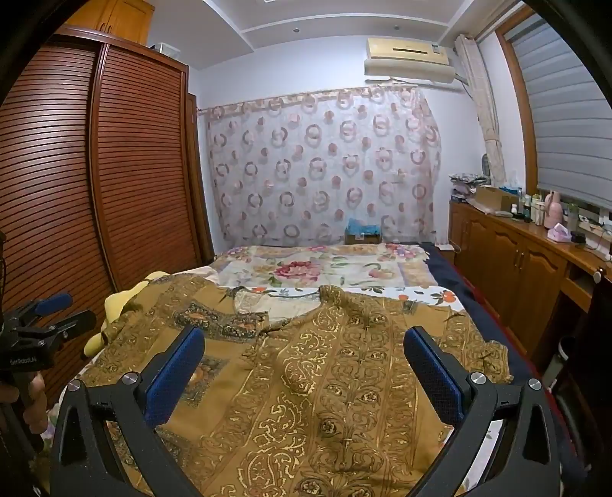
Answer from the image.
which is nearer, pixel [404, 99] or pixel [146, 246]

Pixel [146, 246].

What's the distance from my viewpoint to pixel [330, 286]?

1.4 feet.

what depth is pixel [454, 114] at

5.3 feet.

distance from camera to pixel [377, 247]?

4.8 feet.

quick q: pixel [477, 192] farther from cam than pixel [171, 351]? (Y/N)

Y.

What's the straight distance from pixel [404, 99] over to pixel [146, 246]?

7.7 feet.

